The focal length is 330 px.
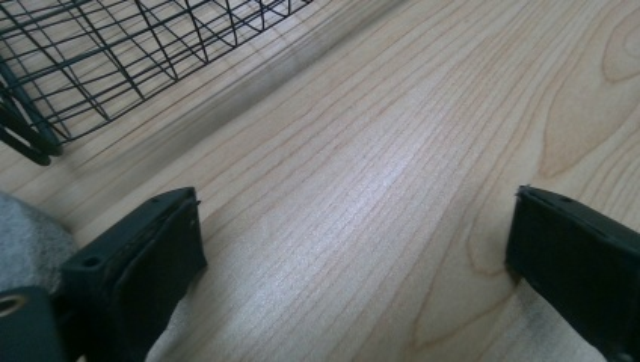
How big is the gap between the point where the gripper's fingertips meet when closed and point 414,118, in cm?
3.9

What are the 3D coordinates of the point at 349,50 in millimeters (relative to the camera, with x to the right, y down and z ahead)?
(12, -54, 134)

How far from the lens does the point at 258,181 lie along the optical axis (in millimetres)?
108

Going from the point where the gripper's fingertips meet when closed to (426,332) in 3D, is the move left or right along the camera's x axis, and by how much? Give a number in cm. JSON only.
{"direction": "right", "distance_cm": 1.9}

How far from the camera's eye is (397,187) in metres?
0.106

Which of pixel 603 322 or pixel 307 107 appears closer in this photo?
pixel 603 322

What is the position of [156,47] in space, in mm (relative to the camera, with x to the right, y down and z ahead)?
(-69, -56, 137)

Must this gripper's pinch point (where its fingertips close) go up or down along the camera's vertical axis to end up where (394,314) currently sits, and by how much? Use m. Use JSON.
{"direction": "down", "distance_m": 0.029}

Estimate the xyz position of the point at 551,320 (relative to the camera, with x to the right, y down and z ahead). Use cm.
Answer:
(6.3, 3.8, 8.8)

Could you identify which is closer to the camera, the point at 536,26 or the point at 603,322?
the point at 603,322

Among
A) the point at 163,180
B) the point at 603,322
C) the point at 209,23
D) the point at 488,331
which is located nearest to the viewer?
the point at 603,322

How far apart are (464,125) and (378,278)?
6.3 cm

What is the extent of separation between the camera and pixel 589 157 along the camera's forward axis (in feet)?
0.364

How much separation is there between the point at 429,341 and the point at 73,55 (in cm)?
17.2

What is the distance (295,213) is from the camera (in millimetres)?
103

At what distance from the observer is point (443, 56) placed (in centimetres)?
13.2

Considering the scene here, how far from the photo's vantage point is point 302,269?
0.313 ft

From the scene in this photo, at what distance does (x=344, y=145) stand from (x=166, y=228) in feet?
0.212

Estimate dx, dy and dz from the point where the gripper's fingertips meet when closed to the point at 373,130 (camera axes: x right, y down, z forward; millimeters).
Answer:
(9, -26, 3)

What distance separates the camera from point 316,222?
4.00 inches

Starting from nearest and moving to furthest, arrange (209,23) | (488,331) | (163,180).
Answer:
1. (488,331)
2. (163,180)
3. (209,23)

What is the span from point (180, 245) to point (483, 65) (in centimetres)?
12.7

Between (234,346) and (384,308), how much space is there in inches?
1.63

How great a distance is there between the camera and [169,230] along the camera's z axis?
0.071m

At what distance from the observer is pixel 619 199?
0.104 metres

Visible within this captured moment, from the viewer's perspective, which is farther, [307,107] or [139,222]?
[307,107]

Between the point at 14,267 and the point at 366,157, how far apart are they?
0.098 m
